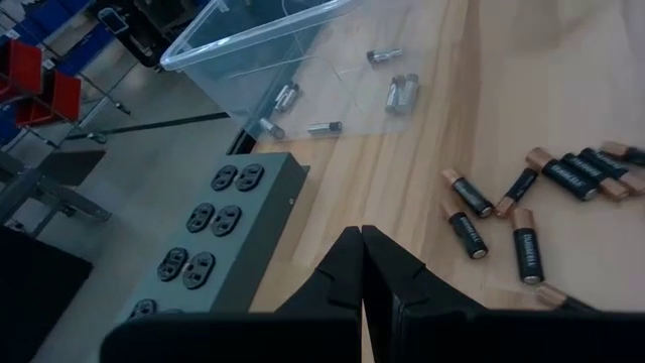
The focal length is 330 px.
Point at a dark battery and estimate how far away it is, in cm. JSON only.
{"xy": [480, 205], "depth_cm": 23.8}
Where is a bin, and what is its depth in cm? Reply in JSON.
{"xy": [256, 44], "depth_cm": 28.0}
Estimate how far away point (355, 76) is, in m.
0.295
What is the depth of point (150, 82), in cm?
374.9
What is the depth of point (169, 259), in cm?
31.0
